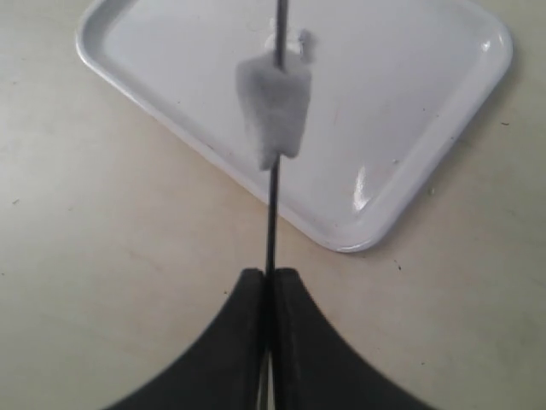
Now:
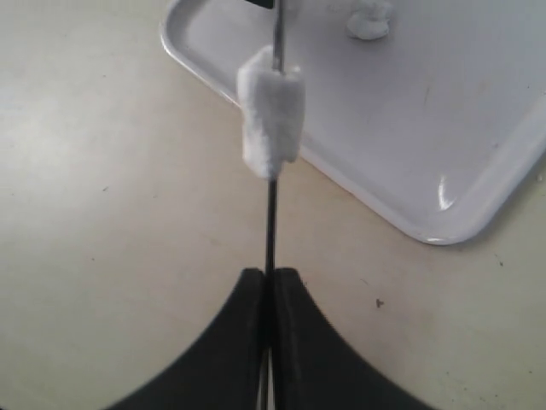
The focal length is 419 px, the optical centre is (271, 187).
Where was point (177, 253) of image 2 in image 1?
[94, 267]
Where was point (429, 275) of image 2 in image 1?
[338, 281]
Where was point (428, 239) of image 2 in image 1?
[336, 248]
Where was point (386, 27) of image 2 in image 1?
[300, 49]
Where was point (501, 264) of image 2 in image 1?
[399, 269]
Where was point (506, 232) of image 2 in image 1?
[403, 240]
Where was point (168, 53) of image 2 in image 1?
[84, 62]
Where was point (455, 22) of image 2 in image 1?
[361, 47]
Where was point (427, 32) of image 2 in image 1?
[337, 54]
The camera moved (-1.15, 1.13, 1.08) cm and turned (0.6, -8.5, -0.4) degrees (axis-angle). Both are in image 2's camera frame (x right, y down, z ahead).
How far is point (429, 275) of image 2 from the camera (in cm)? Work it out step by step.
Same point in image 1: (338, 281)
Lens distortion: small
Without the rotation = (338, 281) rotated by (-0.6, 8.5, 0.4) degrees = (403, 290)
Shift in x = 403 - 429 = -26 px
Pixels from centre = 403 - 271 = 132 px
Depth = (focal length · move right - pixels from centre · move ahead) / shift = (419 · (-1.15) - 132 · 1.08) / (-26) = (-481.85 - 142.56) / (-26) = -624.41 / (-26) = 24.0 cm
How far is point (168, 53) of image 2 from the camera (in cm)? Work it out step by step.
Same point in image 1: (84, 62)
Lens distortion: small
Without the rotation = (84, 62) rotated by (-0.6, 8.5, 0.4) degrees = (156, 72)
Shift in y = 72 - 53 = 19 px
Pixels from centre = 72 - 187 = -115 px
Depth = (focal length · move down - pixels from centre · move ahead) / shift = (419 · 1.13 - (-115) · 1.08) / 19 = (473.47 - (-124.2)) / 19 = 597.67 / 19 = 31.5 cm
